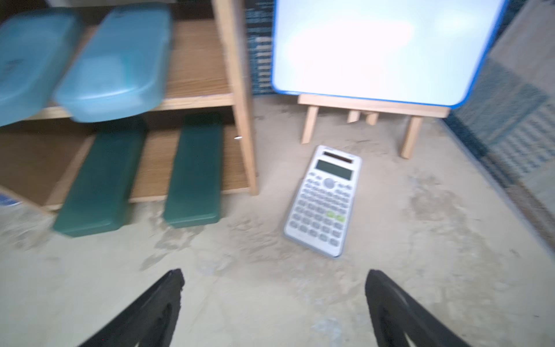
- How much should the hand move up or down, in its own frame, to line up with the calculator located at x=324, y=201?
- Down: 8.0 centimetres
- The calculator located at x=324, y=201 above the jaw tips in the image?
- Yes
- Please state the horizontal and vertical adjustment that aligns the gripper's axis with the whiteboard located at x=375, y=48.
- Right: 14.6 centimetres / up: 11.3 centimetres
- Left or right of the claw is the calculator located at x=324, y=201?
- Right
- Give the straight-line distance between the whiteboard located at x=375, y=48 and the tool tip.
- 32.9 centimetres
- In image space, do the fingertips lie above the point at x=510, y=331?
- Yes
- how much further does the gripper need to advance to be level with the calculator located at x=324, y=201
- 18.3 centimetres
